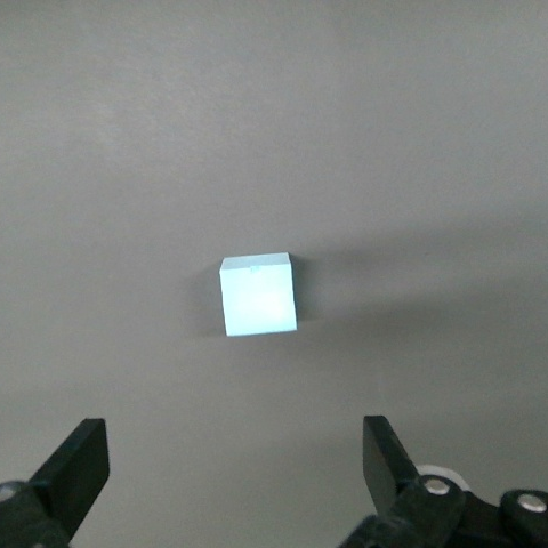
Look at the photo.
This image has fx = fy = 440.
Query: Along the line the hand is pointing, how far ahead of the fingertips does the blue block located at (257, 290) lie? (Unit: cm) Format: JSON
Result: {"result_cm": 20}
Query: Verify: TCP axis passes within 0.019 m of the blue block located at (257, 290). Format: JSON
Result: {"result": false}
